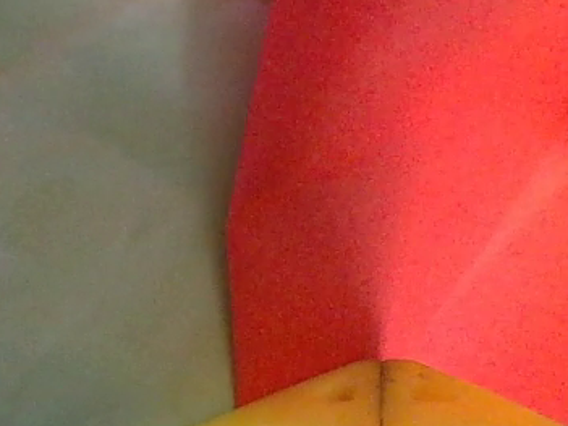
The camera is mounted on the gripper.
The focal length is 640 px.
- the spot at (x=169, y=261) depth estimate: 6.3 cm.
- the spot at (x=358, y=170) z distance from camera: 7.2 cm.
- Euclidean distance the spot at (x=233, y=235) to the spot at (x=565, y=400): 9.4 cm.
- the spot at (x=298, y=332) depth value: 7.9 cm.
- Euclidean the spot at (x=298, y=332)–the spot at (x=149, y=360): 1.9 cm.
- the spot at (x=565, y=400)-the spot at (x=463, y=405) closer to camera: The spot at (x=463, y=405).
